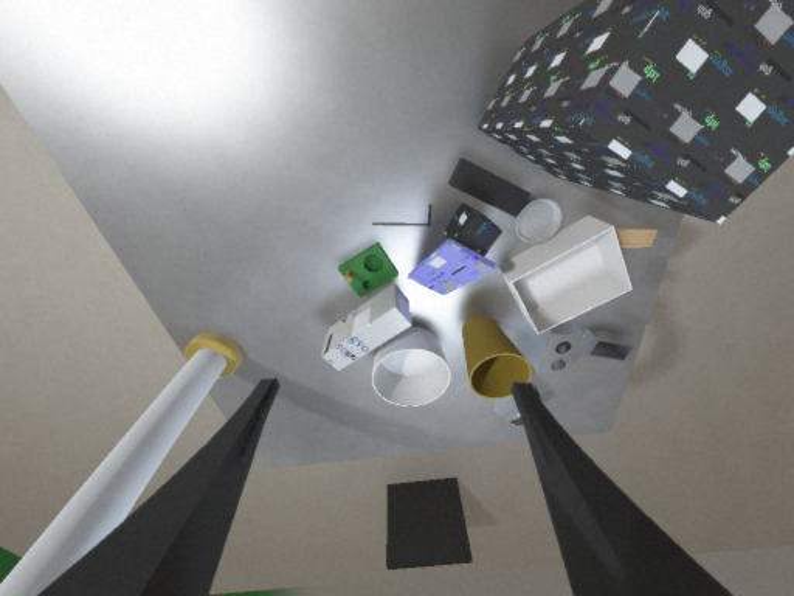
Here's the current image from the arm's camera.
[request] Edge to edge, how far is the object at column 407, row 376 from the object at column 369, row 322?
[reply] ~2.6 centimeters
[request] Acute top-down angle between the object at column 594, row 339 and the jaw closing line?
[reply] ~11 deg
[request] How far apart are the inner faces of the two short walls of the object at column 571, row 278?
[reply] ~13.8 centimeters
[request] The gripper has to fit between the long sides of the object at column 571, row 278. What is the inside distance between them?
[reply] ~10.7 centimeters
